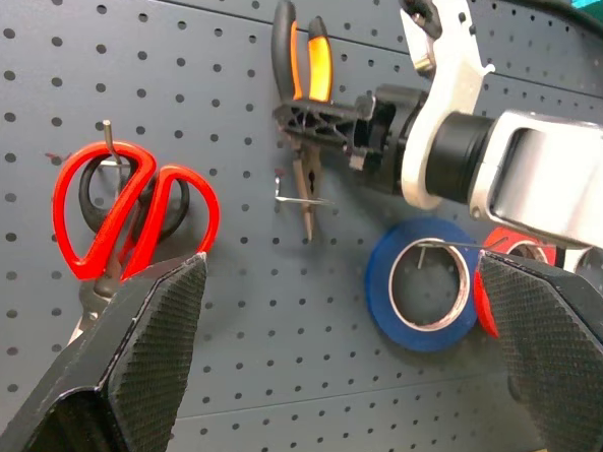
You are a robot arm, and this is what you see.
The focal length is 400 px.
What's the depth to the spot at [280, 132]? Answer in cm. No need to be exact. 31 centimetres.
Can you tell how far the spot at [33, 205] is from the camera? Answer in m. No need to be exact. 0.26 metres.
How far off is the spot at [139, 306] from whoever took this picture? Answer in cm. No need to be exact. 7 centimetres.
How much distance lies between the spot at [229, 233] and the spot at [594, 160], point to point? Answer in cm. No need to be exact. 23 centimetres.
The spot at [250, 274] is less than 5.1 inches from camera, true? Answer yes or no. No.
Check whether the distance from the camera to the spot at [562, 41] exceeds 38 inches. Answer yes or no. No.
